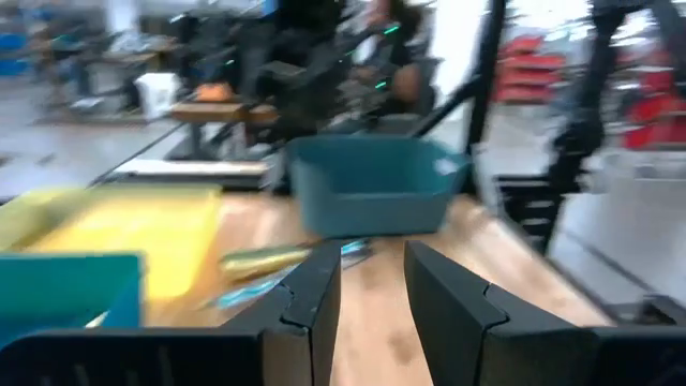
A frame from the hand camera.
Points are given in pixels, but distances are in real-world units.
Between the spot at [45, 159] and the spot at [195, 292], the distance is 3.73 metres.
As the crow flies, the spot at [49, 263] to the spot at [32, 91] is 6.04 metres.
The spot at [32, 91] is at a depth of 4.67 metres.
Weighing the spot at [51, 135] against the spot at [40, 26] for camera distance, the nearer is the spot at [51, 135].
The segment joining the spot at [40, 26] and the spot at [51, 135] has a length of 1.74 metres.
